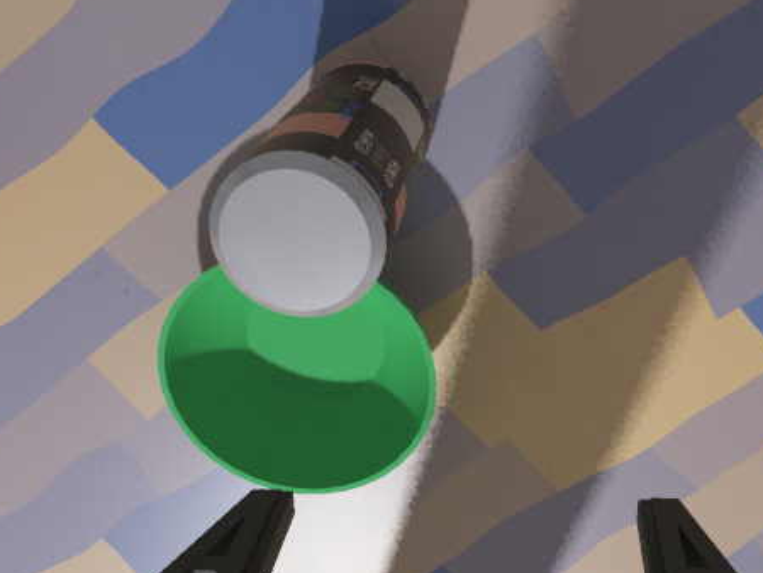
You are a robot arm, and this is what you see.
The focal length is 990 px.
Gripper vs the can at (x=323, y=192) in the camera picture: move up or move down to point straight at it?
Answer:
up
Gripper vs pixel (x=61, y=516) in the camera picture: move up or move down to point straight at it?
Answer:
down
Can you confirm the can at (x=323, y=192) lies to the right of the end effector? True or false?
Answer:
False.
How far should the hand move laterally to line up with the bowl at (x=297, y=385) in m? Count left as positive.
Answer:
0.102
Relative to my gripper, is pixel (x=61, y=516) on the left or the right?
Answer:
left
What is the remaining forward travel for the fingers to reach the bowl in m?
Answer:
0.275
If I'm looking through this camera, how far away is the can at (x=323, y=192) in m?
Answer:
0.284
